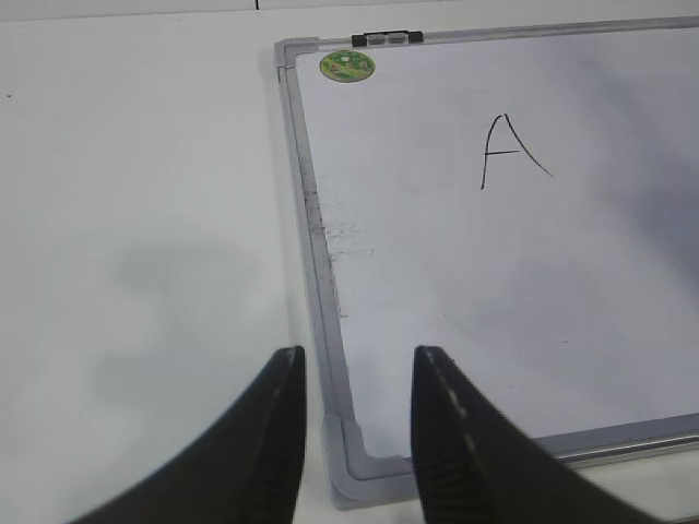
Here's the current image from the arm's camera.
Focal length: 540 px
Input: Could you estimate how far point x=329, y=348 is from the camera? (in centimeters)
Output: around 34.2 centimetres
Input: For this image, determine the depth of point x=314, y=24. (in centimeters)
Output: around 59.8 centimetres
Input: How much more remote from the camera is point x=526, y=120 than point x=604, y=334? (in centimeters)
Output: around 13.6 centimetres
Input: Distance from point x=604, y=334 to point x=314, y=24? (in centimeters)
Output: around 44.0 centimetres
